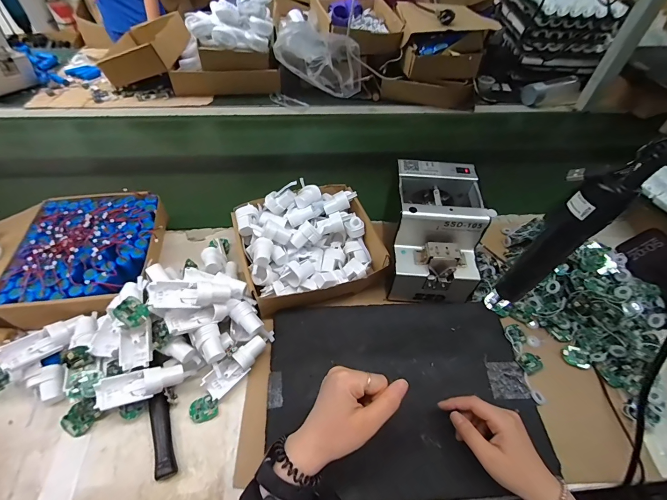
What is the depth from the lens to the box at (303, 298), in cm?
53.9
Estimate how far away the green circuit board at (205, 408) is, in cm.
42.1
